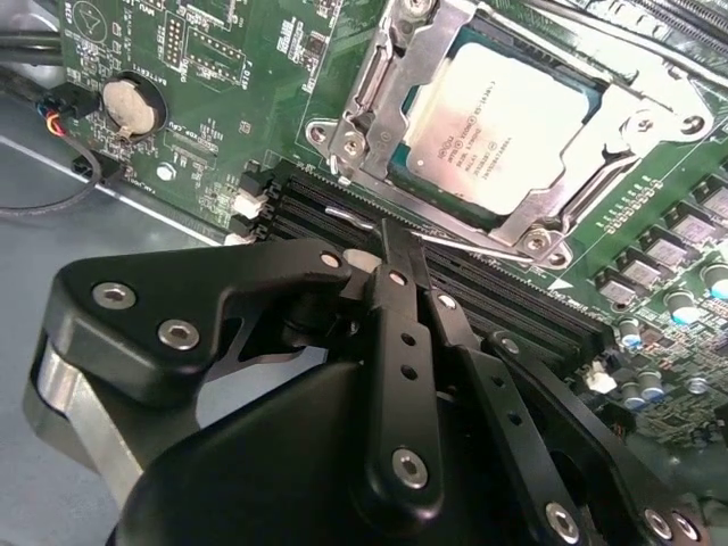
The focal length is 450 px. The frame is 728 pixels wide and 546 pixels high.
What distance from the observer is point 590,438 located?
0.321ft

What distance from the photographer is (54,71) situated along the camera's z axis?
18.1 centimetres

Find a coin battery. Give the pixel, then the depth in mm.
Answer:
(129, 105), 160 mm

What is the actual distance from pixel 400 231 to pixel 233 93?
74mm

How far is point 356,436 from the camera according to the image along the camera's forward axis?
72mm

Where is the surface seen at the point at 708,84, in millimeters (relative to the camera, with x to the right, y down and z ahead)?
(90, -48, 116)

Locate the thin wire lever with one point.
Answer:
(485, 250)

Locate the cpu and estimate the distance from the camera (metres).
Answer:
(495, 130), 0.130 metres

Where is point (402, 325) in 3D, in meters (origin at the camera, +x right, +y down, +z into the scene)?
(0.009, 0.012, 0.099)

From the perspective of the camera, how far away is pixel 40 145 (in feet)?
0.618

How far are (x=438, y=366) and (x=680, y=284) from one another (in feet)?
0.343

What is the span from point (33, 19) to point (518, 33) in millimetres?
179

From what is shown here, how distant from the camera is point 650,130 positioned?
0.401 feet

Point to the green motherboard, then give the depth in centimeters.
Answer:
(229, 68), 14.8 centimeters

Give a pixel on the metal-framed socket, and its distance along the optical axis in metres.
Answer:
[592,149], 0.128 metres

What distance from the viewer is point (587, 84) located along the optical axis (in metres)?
0.118

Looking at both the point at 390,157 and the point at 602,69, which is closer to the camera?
the point at 602,69

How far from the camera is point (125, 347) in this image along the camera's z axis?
67 millimetres

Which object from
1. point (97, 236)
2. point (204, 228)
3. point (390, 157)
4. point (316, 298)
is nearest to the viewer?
point (316, 298)

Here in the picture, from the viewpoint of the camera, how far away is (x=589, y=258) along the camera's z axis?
0.158 metres

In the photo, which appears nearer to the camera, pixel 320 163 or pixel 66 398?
pixel 66 398

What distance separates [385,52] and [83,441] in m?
0.116
